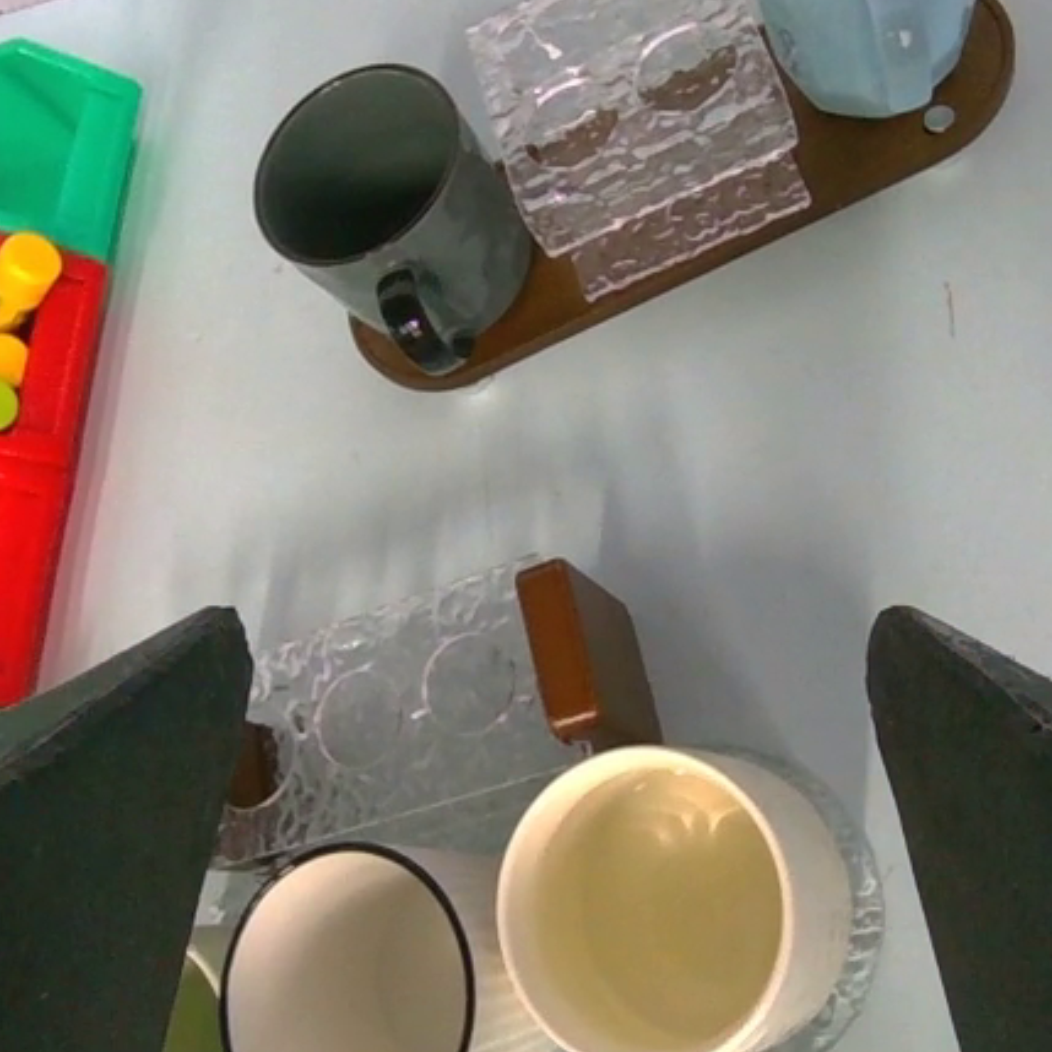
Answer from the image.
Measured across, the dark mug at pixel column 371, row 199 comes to 8cm.
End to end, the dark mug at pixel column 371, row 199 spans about 12cm.
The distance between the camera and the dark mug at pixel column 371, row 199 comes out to 46cm.
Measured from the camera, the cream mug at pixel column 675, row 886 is 37cm away.
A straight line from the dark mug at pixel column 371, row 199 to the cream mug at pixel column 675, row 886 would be 31cm long.
